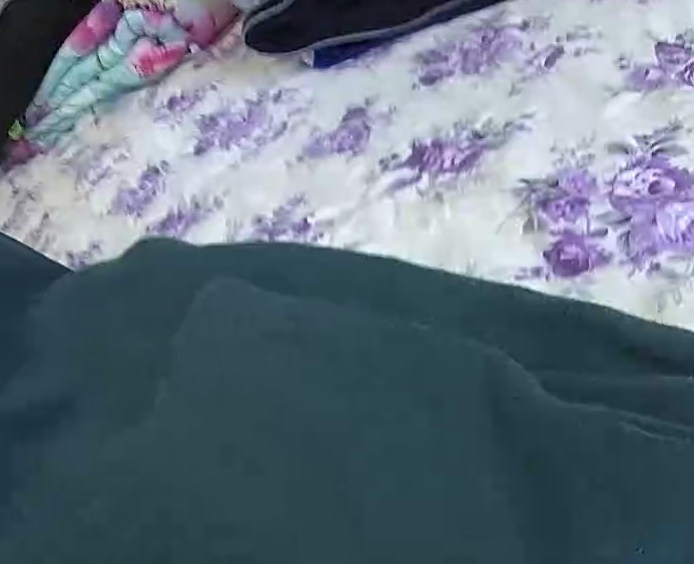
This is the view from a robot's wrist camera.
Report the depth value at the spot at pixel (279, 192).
292 mm.
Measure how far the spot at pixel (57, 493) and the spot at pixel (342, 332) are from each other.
114 mm.
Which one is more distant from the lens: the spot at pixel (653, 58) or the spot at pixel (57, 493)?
The spot at pixel (653, 58).
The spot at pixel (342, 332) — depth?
178 mm.
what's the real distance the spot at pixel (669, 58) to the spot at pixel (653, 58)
7 mm.
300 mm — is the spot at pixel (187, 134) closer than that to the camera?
No.
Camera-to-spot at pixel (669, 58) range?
217 mm.
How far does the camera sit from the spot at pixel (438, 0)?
335 mm.
